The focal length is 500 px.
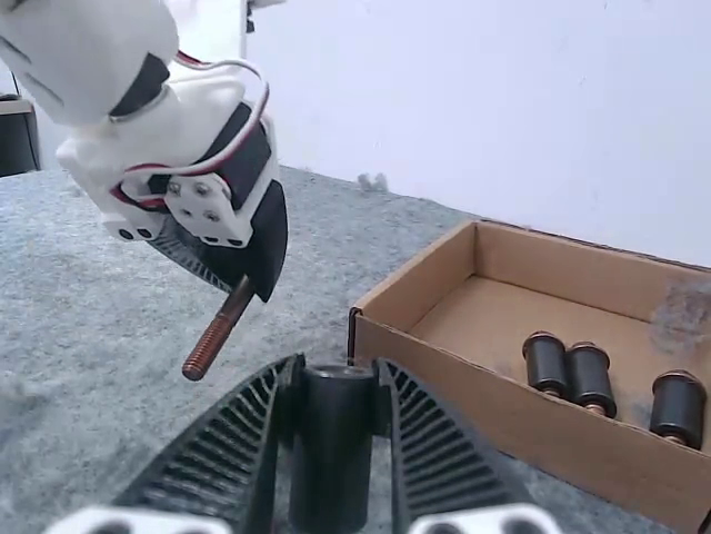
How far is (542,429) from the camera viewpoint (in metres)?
0.200

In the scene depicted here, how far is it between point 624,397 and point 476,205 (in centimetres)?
27.6

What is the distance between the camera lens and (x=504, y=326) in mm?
306

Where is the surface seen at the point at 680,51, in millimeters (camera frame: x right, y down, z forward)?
(238, -153, 361)

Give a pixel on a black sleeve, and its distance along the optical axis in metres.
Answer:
(332, 433), 0.117 metres

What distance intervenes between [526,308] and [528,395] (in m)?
0.136

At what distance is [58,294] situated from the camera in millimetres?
330

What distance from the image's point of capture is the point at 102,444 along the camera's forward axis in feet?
0.711

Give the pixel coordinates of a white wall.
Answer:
(500,101)

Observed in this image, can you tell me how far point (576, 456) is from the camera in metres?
0.196

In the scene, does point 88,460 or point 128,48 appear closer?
point 128,48

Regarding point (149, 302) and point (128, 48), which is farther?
point (149, 302)

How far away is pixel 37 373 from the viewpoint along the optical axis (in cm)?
25.8

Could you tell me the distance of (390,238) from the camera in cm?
43.0

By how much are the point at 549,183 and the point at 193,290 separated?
0.316m

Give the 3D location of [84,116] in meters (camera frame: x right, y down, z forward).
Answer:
(-0.077, -0.043, 0.146)

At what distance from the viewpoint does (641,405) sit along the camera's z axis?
9.69 inches

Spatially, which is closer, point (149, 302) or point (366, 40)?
point (149, 302)

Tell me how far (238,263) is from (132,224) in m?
0.044
